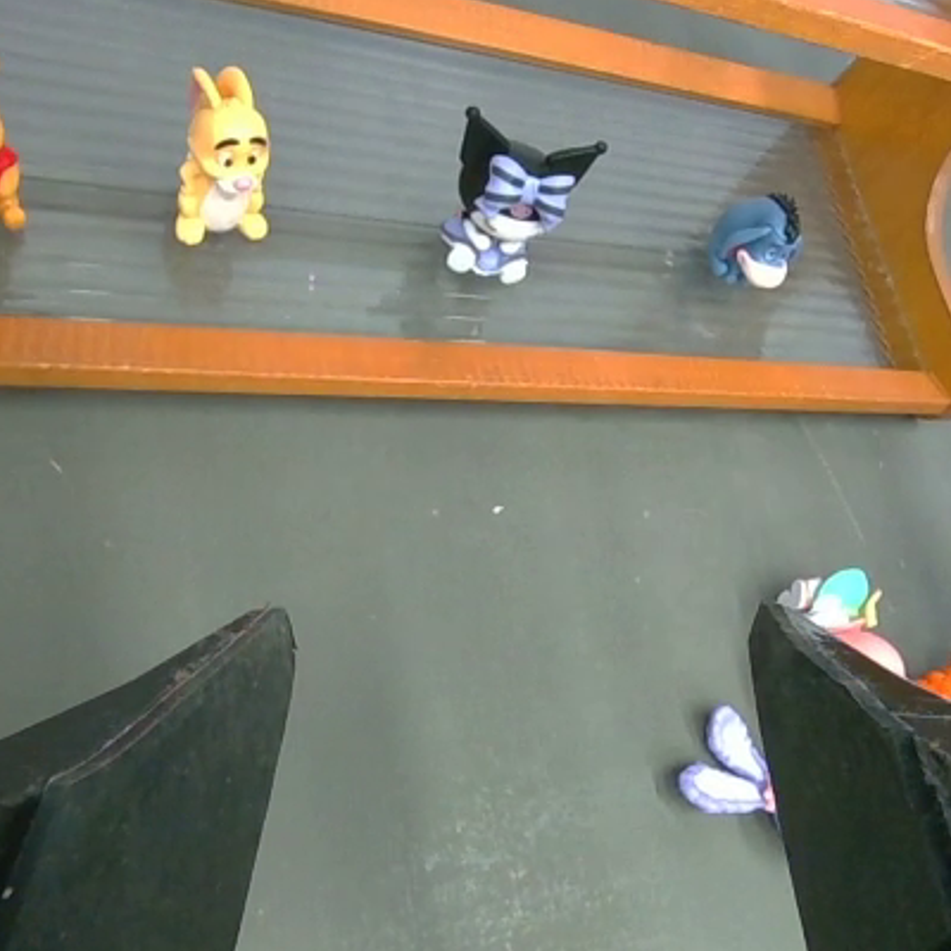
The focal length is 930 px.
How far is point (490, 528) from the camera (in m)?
0.330
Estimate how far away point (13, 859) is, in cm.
6.9
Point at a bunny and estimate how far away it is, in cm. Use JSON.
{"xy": [227, 162], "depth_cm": 27.8}
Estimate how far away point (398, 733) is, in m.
0.290
